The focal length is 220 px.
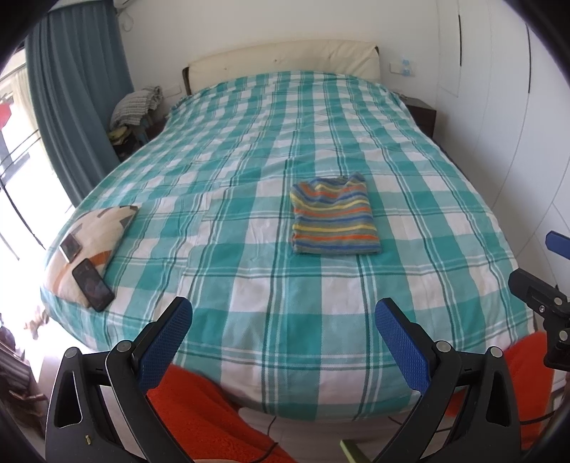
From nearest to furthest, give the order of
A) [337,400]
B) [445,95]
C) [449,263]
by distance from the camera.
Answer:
[337,400] → [449,263] → [445,95]

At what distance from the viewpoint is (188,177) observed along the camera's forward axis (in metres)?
0.774

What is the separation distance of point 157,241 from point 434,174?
0.891 metres

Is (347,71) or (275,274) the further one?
(347,71)

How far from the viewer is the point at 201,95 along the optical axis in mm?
1555

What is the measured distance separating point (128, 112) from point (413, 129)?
8.078 ft

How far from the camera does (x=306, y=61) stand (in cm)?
132.9

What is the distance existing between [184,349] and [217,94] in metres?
1.792

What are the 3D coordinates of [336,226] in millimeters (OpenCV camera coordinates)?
(120, -18, 477)

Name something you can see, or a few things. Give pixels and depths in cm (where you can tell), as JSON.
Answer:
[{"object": "patterned pillow", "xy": [89, 242]}, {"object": "dark phone", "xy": [93, 285]}, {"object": "small striped garment", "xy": [333, 217], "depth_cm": 49.8}]

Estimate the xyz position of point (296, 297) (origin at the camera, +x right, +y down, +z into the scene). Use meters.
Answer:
(0.027, 0.117, 0.395)

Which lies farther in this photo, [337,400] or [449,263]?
[449,263]

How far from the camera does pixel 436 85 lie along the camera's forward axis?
1314mm

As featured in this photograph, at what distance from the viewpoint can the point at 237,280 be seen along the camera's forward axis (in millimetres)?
442

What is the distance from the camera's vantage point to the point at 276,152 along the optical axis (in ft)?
2.640

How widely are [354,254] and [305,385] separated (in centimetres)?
27.4

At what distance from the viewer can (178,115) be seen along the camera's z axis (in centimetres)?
163.2

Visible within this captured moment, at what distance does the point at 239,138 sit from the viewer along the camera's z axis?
99.8 cm
